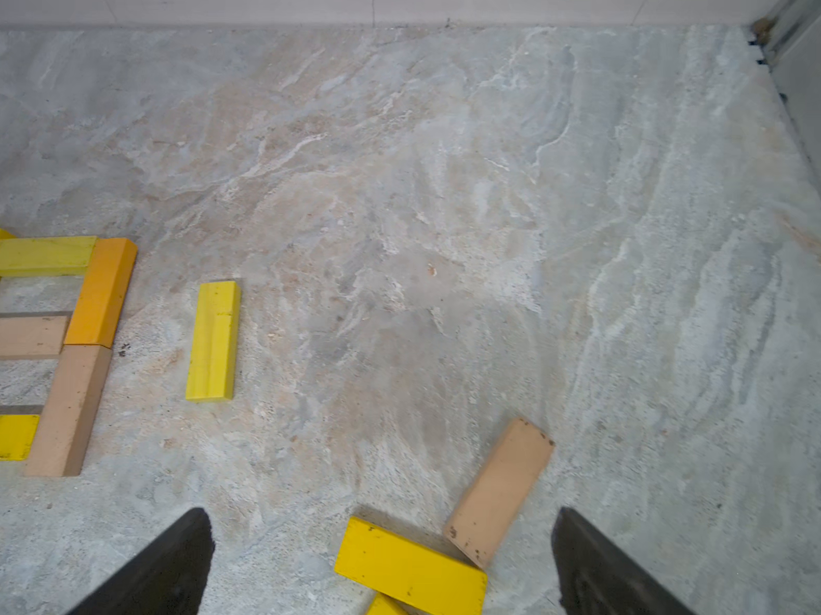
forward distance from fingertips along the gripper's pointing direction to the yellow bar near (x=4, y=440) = 0.129 m.
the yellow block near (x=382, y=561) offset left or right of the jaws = Right: 0.003 m.
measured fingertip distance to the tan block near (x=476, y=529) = 0.160 m.
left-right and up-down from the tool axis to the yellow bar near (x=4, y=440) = Left: 0.274 m, then down: 0.097 m.
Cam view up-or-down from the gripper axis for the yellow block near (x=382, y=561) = Down.
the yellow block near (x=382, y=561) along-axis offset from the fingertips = 0.073 m.
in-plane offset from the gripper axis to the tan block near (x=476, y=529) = Right: 0.063 m, then down: 0.122 m.
